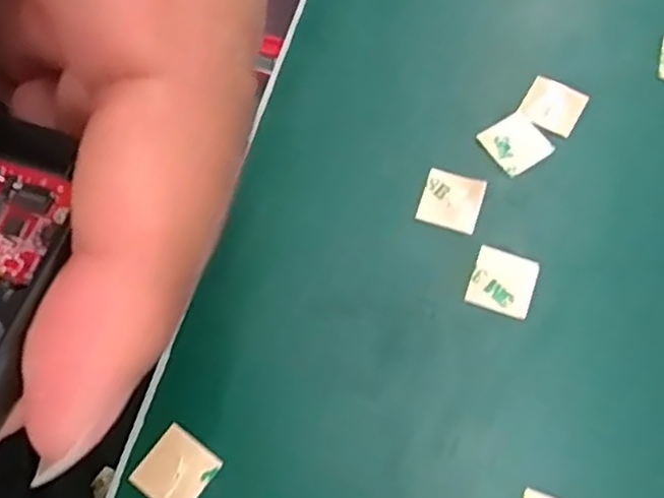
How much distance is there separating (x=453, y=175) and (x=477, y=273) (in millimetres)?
28

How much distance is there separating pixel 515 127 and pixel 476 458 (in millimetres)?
88

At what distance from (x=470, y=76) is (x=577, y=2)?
40 millimetres

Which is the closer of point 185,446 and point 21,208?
point 21,208

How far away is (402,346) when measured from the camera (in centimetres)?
16.8

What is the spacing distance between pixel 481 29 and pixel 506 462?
12.3 cm

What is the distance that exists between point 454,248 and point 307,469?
0.212 feet

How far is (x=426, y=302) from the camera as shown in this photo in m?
0.173

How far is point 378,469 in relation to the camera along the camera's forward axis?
6.14 inches

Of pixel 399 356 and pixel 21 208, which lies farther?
pixel 399 356

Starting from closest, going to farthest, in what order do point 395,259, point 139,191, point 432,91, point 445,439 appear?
point 139,191
point 445,439
point 395,259
point 432,91

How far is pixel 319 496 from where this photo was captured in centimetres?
15.6

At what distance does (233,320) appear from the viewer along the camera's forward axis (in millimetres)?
172

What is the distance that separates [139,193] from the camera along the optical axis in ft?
0.246

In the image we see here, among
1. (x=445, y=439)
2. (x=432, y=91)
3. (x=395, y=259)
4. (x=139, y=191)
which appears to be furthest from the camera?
(x=432, y=91)

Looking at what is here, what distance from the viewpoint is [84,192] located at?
76 millimetres

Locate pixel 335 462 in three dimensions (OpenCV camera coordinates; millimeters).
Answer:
(1, 48, 158)

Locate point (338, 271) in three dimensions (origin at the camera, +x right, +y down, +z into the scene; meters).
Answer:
(0.002, 0.006, 0.179)

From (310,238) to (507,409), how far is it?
0.211 feet

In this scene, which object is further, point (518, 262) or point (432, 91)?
point (432, 91)

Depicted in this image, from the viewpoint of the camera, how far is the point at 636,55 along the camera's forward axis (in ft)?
0.660

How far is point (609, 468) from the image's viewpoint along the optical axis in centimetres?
15.7

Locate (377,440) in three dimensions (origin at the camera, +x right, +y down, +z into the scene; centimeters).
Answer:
(1.0, 4.3, 15.8)
